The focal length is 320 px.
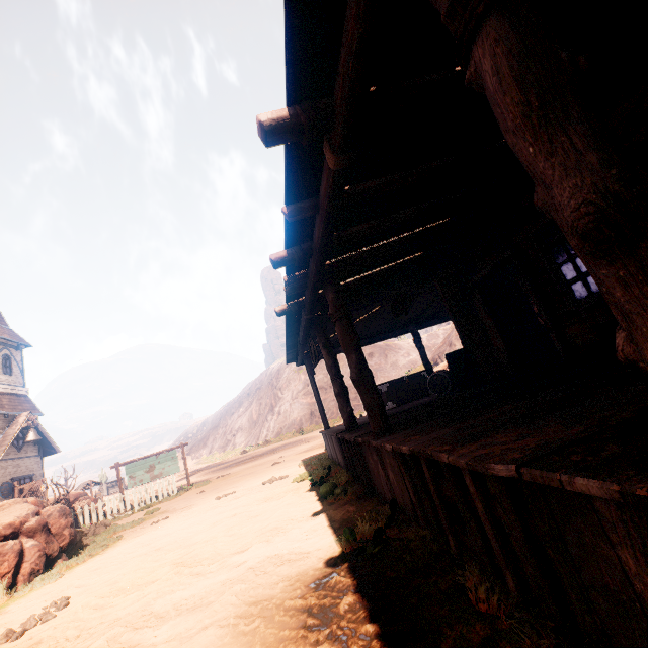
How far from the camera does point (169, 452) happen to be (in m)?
16.9

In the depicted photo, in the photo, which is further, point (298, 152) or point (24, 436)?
point (24, 436)

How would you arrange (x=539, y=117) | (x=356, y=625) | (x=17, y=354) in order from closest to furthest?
(x=539, y=117) < (x=356, y=625) < (x=17, y=354)

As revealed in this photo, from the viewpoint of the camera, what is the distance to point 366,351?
47.1 meters

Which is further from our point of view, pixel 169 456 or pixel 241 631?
pixel 169 456

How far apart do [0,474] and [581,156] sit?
2979 centimetres

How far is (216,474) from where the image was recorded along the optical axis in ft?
67.2

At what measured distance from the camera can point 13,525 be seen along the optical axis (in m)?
7.54

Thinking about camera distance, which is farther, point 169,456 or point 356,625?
point 169,456

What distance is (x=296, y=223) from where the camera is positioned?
12.5ft

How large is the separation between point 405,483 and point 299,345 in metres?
5.75

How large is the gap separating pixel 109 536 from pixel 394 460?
36.1 feet

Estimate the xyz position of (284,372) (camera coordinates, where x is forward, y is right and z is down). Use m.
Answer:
(58.75, -7.25, 8.72)

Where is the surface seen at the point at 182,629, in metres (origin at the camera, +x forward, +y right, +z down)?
(3.14, -1.37, 2.96)

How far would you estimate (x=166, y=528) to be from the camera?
8625 millimetres

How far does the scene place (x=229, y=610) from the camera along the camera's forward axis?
3.22m

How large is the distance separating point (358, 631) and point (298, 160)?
3.76 m

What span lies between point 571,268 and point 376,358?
36340 mm

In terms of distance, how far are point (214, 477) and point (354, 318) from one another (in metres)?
14.6

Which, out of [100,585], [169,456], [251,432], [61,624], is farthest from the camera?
[251,432]

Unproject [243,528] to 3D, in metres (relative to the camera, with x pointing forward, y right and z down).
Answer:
(6.00, -1.49, 3.78)

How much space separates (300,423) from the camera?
41344mm

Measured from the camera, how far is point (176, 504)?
1239cm
